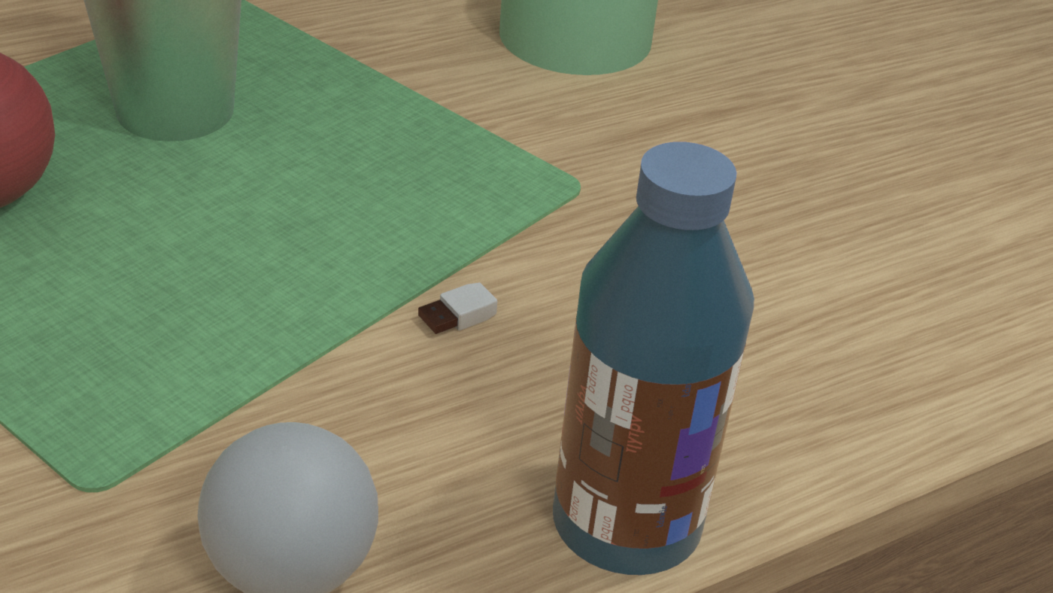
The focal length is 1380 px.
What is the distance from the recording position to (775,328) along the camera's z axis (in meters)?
0.625

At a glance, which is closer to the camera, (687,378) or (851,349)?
(687,378)

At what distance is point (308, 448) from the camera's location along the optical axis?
0.462 m

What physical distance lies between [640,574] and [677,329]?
0.117m

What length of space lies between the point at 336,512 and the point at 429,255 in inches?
8.29

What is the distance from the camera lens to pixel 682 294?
1.425 ft

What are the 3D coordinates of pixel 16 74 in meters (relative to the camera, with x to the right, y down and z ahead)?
(-0.230, -0.100, 0.621)

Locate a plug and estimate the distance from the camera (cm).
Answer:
(459, 308), 60.4 cm

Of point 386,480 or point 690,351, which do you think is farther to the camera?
point 386,480

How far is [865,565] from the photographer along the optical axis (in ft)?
5.397

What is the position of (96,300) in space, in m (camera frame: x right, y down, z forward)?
(-0.188, 0.002, 0.603)

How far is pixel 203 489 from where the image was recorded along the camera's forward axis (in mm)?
468

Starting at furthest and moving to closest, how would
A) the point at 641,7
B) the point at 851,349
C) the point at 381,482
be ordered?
1. the point at 641,7
2. the point at 851,349
3. the point at 381,482

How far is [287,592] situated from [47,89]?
38.6 cm

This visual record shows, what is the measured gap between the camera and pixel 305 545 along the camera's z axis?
1.479 ft

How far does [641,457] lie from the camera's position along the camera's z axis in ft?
1.541

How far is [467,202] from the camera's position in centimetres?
68.0

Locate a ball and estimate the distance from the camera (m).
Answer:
(288, 510), 0.449 m

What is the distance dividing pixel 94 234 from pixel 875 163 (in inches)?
15.87
